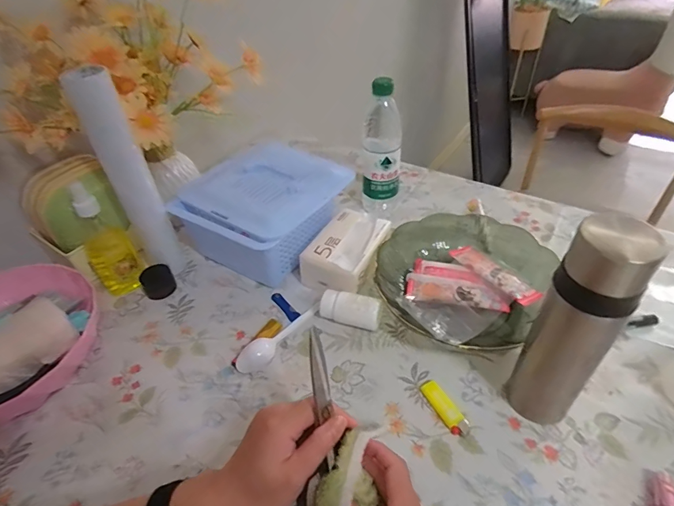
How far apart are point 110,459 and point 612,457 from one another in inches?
20.52

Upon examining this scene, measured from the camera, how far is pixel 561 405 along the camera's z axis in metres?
0.420

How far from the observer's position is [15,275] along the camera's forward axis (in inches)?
22.25

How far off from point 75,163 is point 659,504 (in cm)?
83.2

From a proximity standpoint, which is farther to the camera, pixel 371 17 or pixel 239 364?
pixel 371 17

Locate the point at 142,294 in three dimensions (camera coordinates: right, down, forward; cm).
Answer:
(-29.2, 6.3, 61.0)

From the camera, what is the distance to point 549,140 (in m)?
2.372

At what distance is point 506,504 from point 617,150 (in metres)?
2.403

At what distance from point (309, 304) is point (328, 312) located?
47mm

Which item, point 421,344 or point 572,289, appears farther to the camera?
point 421,344

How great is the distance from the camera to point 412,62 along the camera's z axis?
156.6cm

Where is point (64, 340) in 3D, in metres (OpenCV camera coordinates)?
(-0.321, 0.103, 0.479)

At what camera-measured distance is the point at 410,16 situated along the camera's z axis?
4.642ft

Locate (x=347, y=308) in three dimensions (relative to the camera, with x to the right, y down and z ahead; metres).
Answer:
(0.013, 0.071, 0.526)

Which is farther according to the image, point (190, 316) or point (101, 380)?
point (190, 316)

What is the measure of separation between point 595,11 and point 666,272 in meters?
2.286

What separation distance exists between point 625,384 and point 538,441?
0.443ft

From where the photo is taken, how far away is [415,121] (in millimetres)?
1802

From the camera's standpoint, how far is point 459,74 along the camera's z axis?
178.5 cm

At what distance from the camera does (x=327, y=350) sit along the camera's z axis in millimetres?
522

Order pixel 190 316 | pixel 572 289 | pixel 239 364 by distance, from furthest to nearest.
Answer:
pixel 190 316 > pixel 239 364 > pixel 572 289

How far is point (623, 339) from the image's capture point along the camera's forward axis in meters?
0.514

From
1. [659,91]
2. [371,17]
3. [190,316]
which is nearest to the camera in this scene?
[190,316]
